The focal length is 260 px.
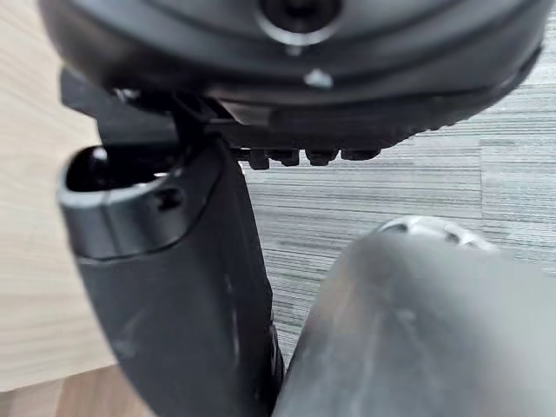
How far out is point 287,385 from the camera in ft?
0.234

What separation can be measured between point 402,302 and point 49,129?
0.445 metres

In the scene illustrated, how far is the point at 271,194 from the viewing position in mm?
738

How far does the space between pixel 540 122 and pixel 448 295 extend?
2.350 ft

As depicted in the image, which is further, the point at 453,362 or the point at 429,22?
the point at 453,362

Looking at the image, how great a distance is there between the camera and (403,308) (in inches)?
3.24

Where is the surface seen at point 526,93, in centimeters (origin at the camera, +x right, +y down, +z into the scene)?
(54.8, -27.1, 56.9)

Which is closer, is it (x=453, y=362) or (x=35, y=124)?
(x=453, y=362)

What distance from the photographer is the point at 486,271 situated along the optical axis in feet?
0.253

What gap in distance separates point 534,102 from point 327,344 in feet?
2.564

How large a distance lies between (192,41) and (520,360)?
0.104m

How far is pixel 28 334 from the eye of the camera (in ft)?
1.041

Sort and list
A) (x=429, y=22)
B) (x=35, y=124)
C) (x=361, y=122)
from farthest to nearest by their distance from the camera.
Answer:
(x=35, y=124) → (x=361, y=122) → (x=429, y=22)

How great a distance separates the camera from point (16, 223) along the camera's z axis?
12.06 inches

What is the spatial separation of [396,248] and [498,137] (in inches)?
25.31

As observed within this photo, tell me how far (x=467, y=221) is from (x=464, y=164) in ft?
0.428

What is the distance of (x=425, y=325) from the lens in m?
0.076

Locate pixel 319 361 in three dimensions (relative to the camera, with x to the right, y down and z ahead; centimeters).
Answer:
(1.0, 4.0, 7.0)

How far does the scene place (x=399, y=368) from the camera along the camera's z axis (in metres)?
0.064

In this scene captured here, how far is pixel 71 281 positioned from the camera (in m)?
0.367

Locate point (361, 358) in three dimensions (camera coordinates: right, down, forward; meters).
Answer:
(0.020, 0.037, 0.067)

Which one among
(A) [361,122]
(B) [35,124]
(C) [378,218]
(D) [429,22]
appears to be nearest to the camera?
(D) [429,22]

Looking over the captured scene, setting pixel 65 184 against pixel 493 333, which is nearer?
pixel 65 184
